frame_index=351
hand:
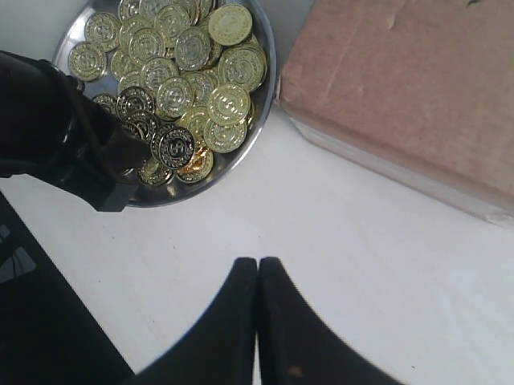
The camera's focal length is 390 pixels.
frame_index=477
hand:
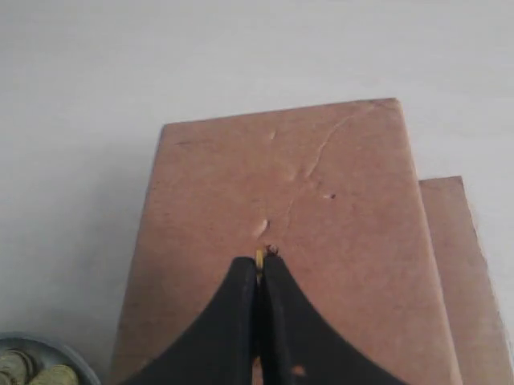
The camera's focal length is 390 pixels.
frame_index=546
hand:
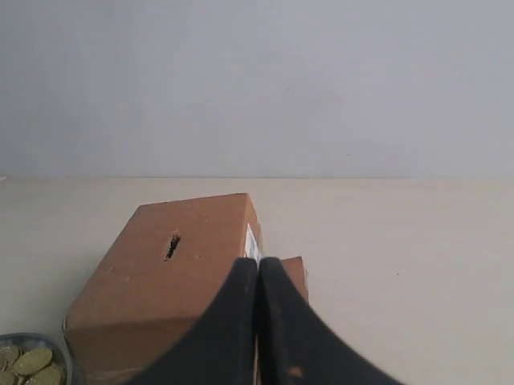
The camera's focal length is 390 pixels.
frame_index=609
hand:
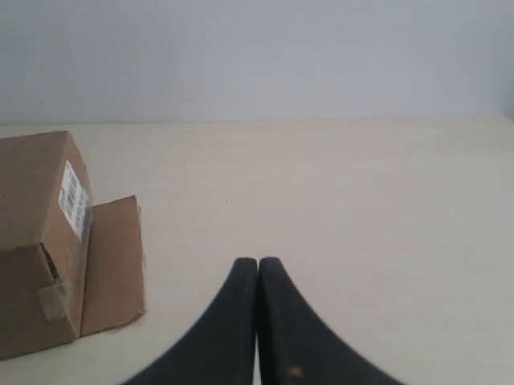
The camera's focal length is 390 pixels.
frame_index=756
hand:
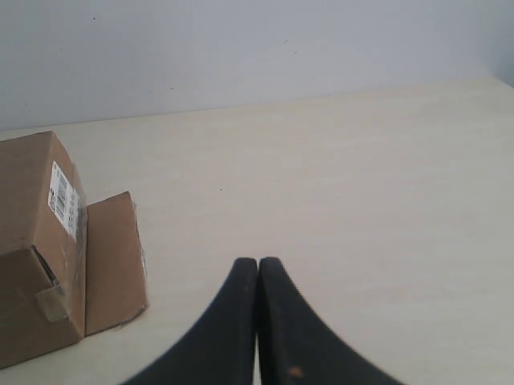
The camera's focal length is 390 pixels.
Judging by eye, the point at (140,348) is 31 centimetres from the camera.
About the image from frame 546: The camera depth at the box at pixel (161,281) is 32 centimetres.
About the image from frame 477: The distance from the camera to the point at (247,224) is 18 centimetres.
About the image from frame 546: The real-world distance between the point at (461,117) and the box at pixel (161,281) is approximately 48 centimetres.
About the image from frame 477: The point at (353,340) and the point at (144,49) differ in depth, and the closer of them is the point at (353,340).
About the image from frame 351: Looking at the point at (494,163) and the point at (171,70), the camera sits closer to the point at (494,163).
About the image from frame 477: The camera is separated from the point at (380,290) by 16 centimetres.
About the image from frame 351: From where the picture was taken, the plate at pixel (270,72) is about 26 centimetres away.
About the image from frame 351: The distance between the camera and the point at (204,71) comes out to 28 centimetres.
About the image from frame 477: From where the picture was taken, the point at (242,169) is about 20 centimetres away.
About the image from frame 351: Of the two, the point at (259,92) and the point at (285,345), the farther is the point at (259,92).
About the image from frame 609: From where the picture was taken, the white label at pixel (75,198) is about 36 centimetres away.
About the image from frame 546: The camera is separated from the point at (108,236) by 63 centimetres.
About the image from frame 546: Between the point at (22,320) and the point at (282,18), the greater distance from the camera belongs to the point at (282,18).
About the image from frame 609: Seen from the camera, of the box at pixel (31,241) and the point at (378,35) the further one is the point at (378,35).
